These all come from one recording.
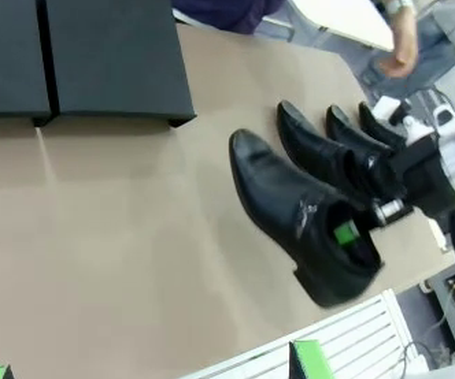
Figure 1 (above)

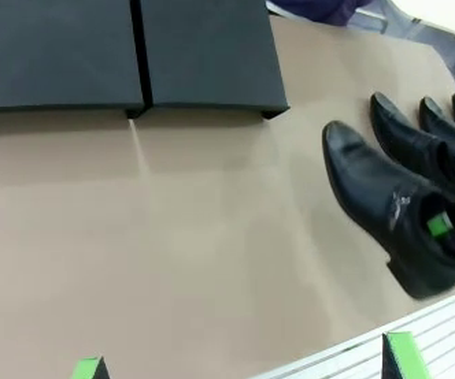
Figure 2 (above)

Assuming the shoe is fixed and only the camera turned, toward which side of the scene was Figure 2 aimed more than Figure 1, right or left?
Left.
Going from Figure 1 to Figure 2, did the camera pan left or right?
Left.
